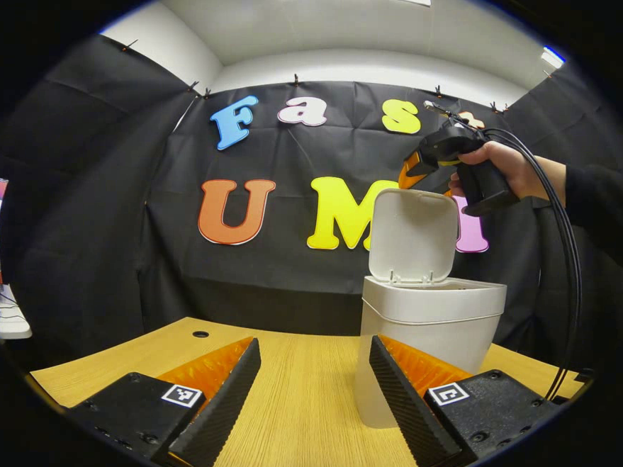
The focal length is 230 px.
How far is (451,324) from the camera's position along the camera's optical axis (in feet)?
0.651

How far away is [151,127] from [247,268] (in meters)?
0.814

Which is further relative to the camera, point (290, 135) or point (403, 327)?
point (290, 135)

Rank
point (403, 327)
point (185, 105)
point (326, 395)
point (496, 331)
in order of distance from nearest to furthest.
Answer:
point (403, 327) < point (326, 395) < point (496, 331) < point (185, 105)

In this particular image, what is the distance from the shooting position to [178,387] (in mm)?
60

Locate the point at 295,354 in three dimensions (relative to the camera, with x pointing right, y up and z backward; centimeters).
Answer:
(-4.3, -35.8, -51.3)

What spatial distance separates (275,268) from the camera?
2.331 ft

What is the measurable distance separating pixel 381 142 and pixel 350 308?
2.341 ft

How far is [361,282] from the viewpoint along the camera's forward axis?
0.692 meters

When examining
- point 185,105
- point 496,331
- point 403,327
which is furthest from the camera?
point 185,105

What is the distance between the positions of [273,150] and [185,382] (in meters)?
0.879

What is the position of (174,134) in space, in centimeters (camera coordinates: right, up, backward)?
(-62.8, 52.3, -80.2)

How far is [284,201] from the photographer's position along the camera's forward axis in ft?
2.551

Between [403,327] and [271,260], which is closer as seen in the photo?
[403,327]

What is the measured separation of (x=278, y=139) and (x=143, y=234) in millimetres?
673

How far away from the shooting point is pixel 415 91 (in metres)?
0.842

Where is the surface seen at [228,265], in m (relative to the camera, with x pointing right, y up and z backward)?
(-0.279, -0.118, -0.717)

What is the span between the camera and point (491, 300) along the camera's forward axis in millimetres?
198

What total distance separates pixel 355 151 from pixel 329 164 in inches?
4.81

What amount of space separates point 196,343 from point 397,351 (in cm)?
58.5

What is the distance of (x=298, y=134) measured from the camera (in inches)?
32.57

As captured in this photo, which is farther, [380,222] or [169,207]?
[169,207]

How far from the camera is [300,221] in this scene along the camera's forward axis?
29.81 inches
